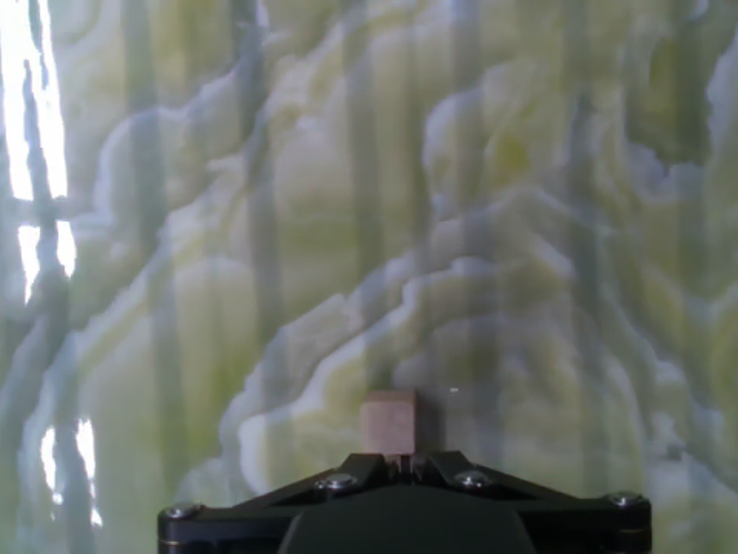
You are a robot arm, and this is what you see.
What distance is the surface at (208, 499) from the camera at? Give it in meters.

About 0.272 m

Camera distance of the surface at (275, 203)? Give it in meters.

About 0.261 m

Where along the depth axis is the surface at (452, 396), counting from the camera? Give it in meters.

About 0.262 m

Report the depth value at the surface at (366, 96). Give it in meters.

About 0.255 m

